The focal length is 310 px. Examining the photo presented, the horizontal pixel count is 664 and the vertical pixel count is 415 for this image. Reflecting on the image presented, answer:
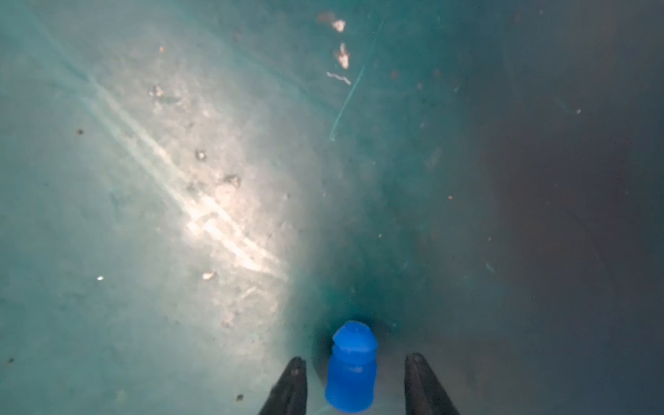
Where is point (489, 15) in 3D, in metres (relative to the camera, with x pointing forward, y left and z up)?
(0.087, -0.047, 0.053)

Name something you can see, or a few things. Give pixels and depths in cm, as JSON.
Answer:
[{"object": "loose stopper", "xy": [349, 369], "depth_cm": 9.3}, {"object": "mat", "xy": [102, 185], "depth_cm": 10.1}]

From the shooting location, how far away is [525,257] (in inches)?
3.86

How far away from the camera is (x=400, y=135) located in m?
0.094

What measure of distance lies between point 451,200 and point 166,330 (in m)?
0.104

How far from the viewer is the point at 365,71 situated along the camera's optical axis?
0.300 feet

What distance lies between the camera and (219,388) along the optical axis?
11.1 cm

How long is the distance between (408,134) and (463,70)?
0.024 metres

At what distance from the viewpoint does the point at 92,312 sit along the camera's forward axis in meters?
0.109

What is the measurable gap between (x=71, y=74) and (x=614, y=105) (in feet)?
0.545

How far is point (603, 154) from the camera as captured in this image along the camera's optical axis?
92 mm

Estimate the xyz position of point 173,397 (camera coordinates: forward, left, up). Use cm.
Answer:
(11.3, 5.6, -6.2)

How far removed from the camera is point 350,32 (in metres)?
0.090

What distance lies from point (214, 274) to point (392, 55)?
86 mm

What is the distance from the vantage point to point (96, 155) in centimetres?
10.0
